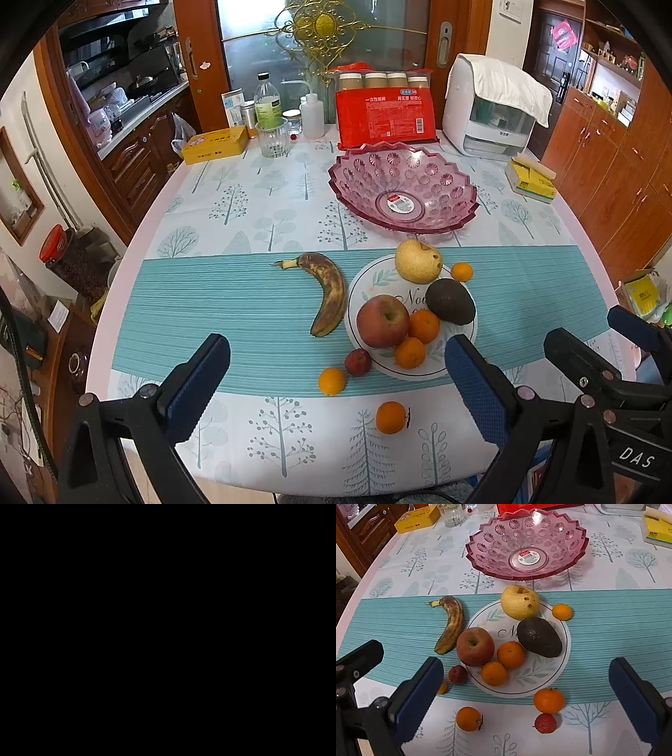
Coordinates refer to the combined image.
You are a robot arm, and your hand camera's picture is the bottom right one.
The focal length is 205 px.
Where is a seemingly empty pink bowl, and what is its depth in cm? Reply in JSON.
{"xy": [526, 547], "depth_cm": 52.6}
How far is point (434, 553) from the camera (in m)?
0.566
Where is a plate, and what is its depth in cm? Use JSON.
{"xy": [565, 643], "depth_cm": 35.1}
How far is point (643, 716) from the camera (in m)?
0.068
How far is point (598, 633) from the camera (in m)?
0.356
